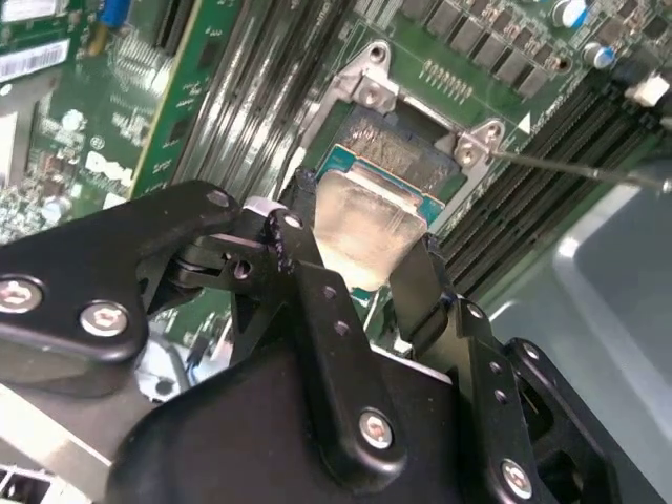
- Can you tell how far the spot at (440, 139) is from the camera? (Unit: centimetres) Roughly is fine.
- Looking through the camera, the spot at (440, 139) is about 17 cm away.
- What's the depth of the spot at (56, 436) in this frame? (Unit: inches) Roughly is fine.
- The camera sees the spot at (56, 436) at a depth of 2 in.
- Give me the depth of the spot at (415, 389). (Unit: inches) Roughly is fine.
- The spot at (415, 389) sits 3 in from the camera.
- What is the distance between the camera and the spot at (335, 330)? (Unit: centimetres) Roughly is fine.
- The spot at (335, 330) has a depth from the camera of 8 cm.
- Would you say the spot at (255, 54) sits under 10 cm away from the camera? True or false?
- false
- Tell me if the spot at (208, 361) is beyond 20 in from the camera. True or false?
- false
